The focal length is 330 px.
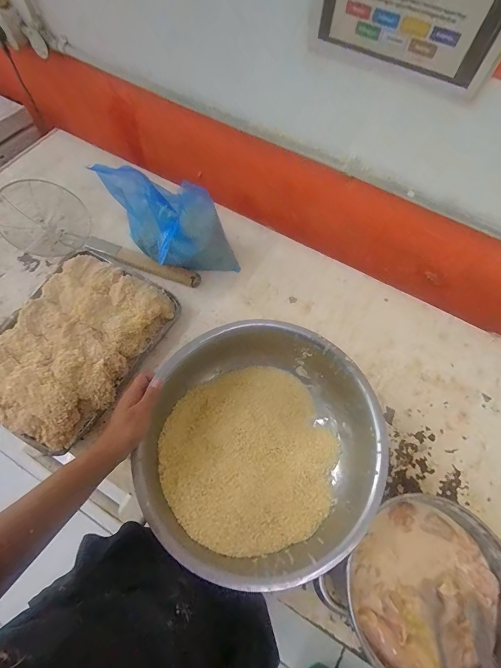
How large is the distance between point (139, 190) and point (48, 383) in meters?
0.40

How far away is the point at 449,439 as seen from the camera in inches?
25.22

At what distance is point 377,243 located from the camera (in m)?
0.92

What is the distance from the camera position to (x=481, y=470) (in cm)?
62.3

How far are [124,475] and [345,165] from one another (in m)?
0.78

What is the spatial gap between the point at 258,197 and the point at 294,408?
821mm

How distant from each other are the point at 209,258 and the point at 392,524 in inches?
24.03

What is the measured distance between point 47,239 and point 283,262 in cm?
58.8

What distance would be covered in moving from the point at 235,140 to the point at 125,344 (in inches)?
34.80

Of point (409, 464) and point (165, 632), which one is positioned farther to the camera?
point (409, 464)

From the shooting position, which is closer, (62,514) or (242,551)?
(62,514)

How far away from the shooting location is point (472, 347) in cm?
73.7

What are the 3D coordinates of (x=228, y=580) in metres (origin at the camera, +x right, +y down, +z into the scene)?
(-0.030, 0.328, 0.435)

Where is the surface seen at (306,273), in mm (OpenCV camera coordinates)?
(133, -145, 781)

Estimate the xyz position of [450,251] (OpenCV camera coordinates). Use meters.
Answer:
(0.506, -0.210, 0.830)

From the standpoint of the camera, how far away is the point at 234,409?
2.025ft

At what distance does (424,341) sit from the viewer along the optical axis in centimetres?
73.5

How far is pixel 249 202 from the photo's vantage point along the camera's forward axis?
1.22m

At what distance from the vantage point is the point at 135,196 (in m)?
0.66

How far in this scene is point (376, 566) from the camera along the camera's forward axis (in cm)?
48.8

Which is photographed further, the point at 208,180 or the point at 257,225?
the point at 208,180

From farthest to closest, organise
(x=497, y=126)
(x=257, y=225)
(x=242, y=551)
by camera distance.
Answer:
1. (x=257, y=225)
2. (x=497, y=126)
3. (x=242, y=551)

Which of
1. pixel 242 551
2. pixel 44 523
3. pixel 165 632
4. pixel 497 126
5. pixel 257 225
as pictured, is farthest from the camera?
pixel 257 225
